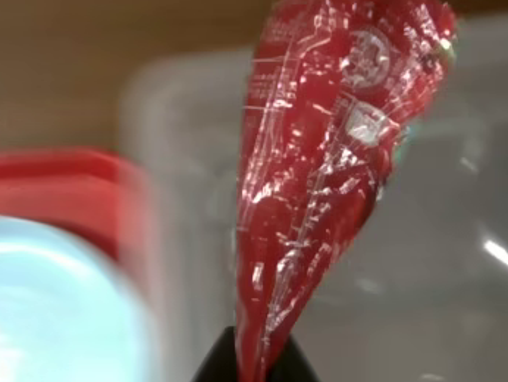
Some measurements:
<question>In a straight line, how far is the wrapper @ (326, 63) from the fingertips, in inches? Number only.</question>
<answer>2.2</answer>
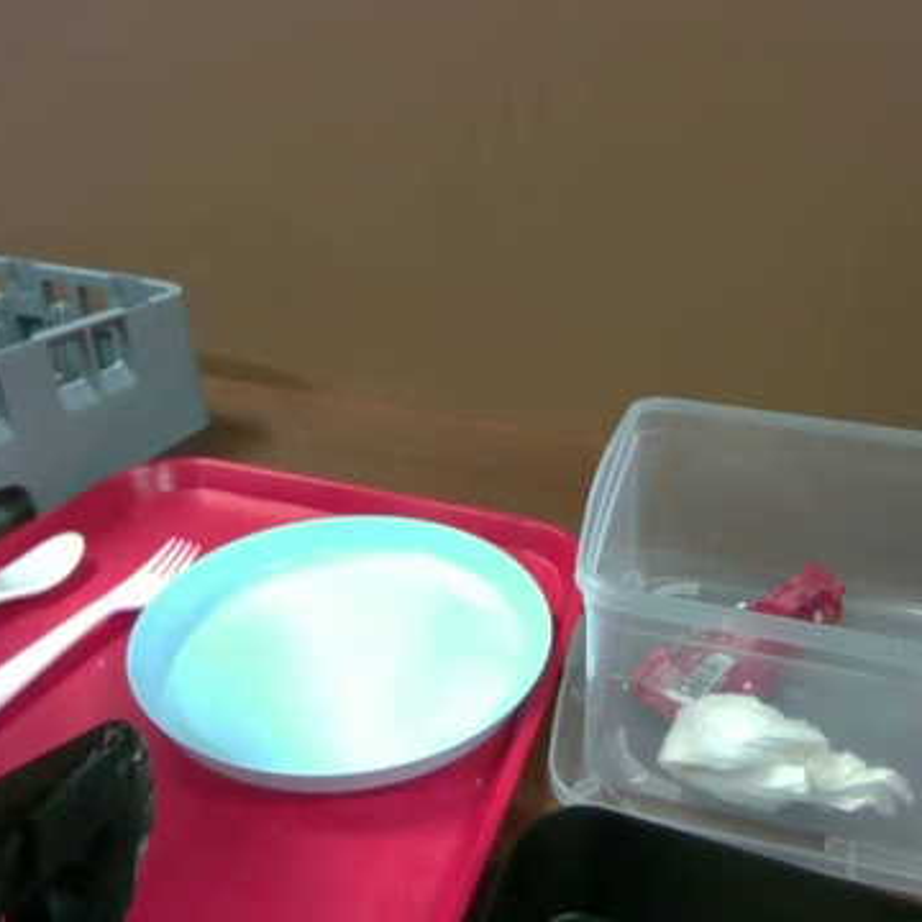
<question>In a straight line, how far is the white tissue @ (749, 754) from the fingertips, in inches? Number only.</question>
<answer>8.8</answer>
